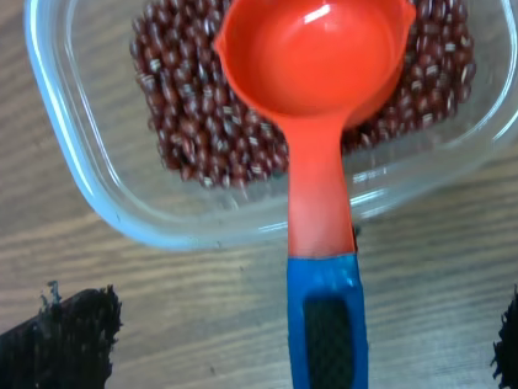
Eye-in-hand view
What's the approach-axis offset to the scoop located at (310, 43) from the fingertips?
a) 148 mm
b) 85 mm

b) 85 mm

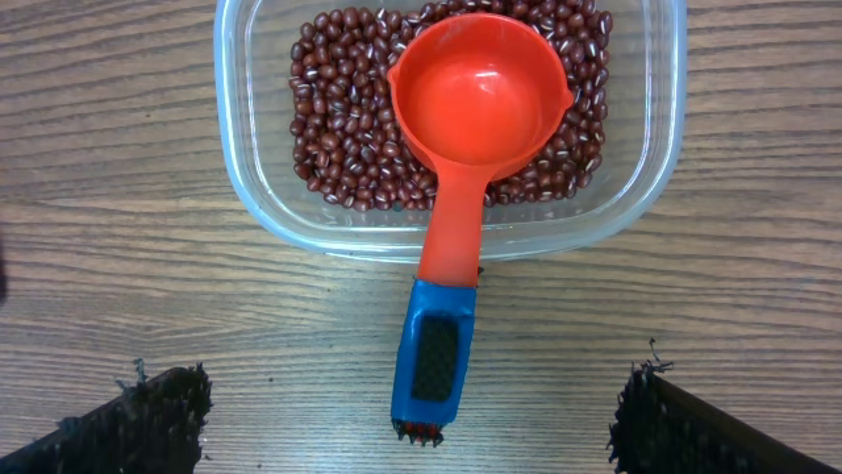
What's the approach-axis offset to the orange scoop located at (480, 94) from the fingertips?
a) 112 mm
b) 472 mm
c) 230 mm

a) 112 mm

